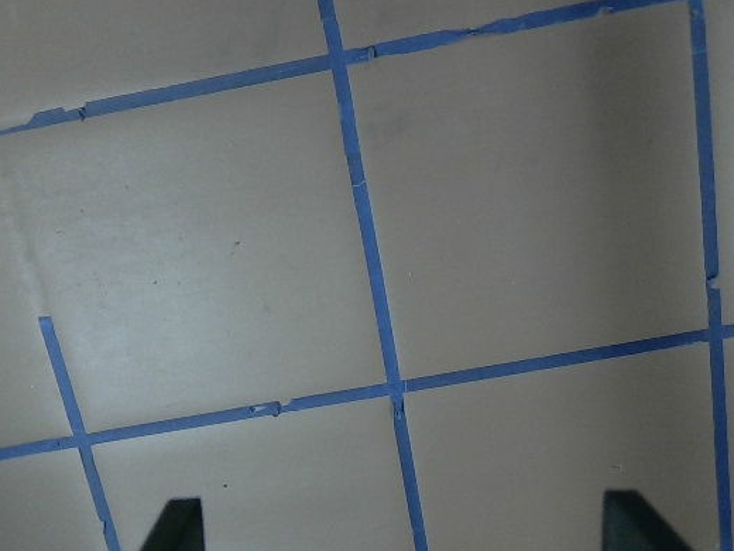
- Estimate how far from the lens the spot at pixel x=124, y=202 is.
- Approximately 463mm.
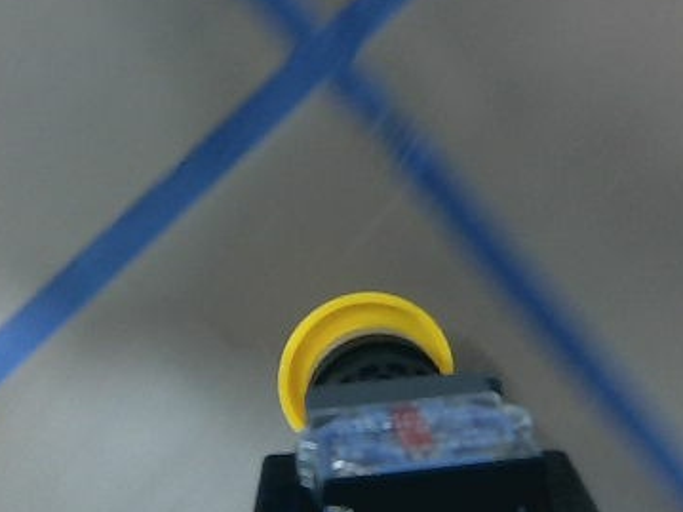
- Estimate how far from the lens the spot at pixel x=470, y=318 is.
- Approximately 232mm.
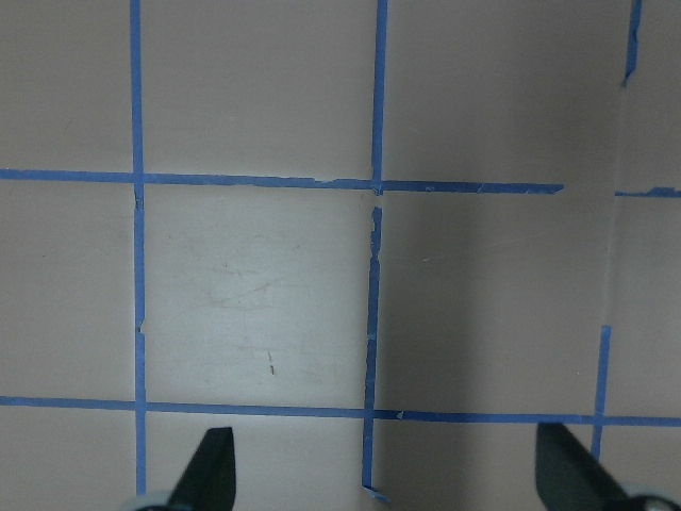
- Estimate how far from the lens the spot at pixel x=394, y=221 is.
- Approximately 499mm.
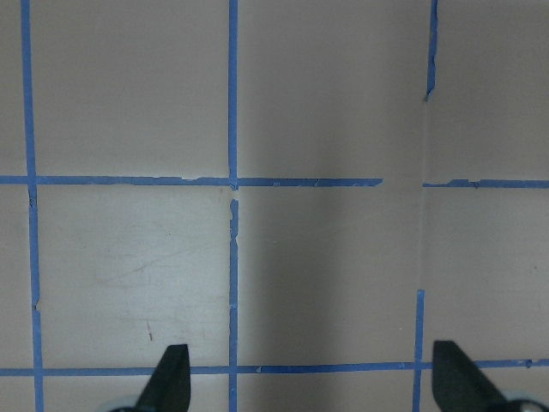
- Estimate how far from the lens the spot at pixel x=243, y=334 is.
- Approximately 506mm.
